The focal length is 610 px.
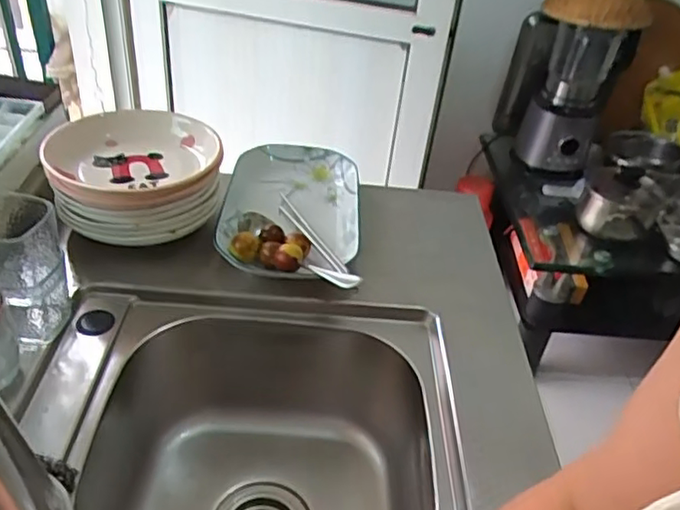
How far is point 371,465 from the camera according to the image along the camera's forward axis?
2.482 feet

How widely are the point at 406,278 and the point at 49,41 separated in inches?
92.35

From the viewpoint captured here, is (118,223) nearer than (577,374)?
Yes

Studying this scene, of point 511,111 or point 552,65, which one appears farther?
point 511,111

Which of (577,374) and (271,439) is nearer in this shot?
(271,439)

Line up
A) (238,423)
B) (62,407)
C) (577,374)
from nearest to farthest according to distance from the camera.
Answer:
(62,407), (238,423), (577,374)

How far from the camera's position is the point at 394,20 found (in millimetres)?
1526

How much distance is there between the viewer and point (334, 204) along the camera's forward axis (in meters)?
0.856

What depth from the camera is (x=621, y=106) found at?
5.304ft

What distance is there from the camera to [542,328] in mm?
1574

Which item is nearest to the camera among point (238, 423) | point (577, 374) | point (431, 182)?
point (238, 423)

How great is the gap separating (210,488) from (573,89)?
1.261 meters

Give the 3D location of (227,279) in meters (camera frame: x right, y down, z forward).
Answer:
(-0.134, 0.030, 0.731)

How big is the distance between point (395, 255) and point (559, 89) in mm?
932

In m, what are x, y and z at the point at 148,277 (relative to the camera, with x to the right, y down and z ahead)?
(-0.232, 0.028, 0.742)

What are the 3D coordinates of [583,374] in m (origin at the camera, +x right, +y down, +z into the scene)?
(0.692, 0.340, 1.737)

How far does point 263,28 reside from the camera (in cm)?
181.4

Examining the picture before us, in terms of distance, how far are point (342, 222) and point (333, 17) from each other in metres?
0.975

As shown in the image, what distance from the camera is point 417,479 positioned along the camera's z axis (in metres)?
0.729

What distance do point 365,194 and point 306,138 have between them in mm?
1565

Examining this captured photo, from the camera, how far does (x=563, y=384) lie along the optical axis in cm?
170.3

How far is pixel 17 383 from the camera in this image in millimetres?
601

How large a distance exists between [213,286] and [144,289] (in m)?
0.079
